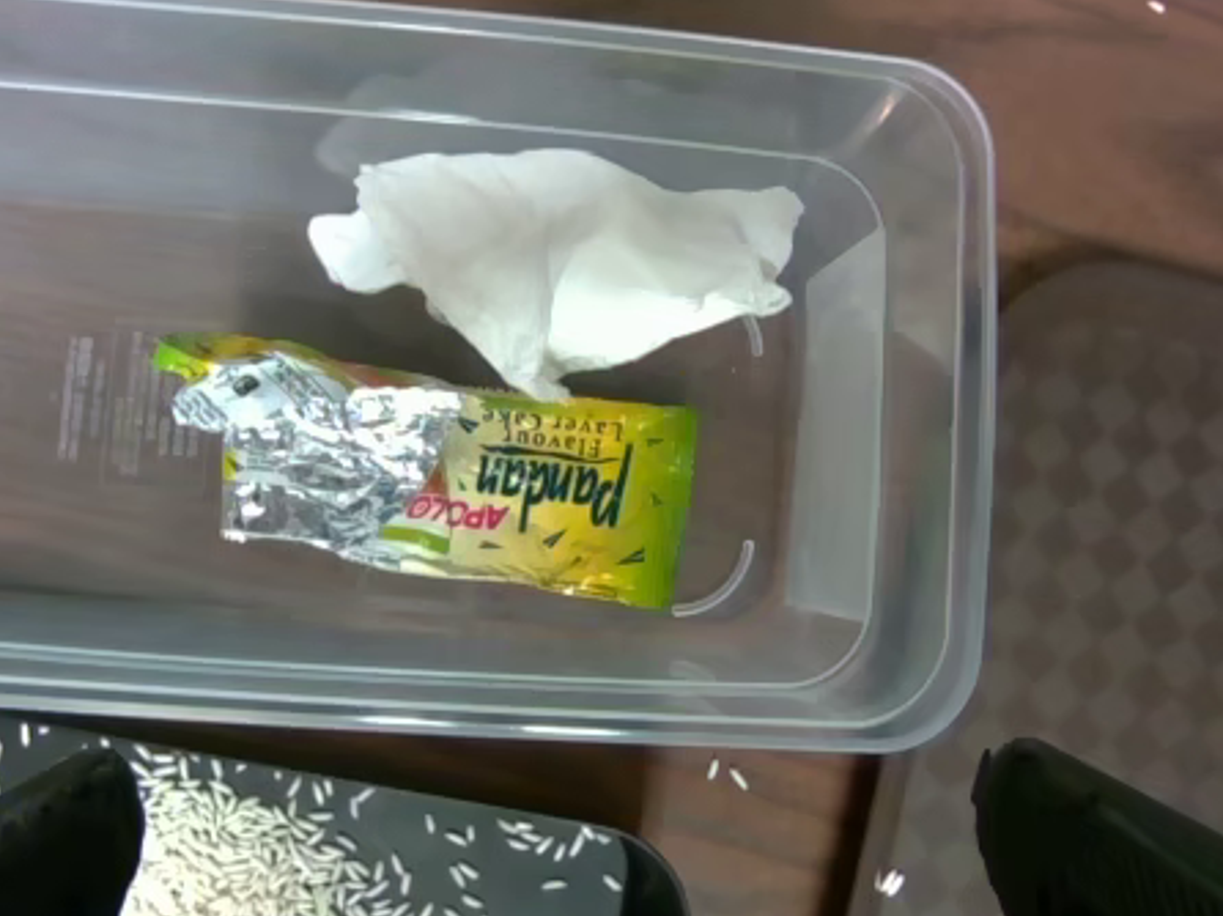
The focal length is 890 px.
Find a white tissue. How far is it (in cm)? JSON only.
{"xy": [574, 264], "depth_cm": 20.7}
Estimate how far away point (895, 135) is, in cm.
17.5
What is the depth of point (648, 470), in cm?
24.4
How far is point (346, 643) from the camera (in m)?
0.25
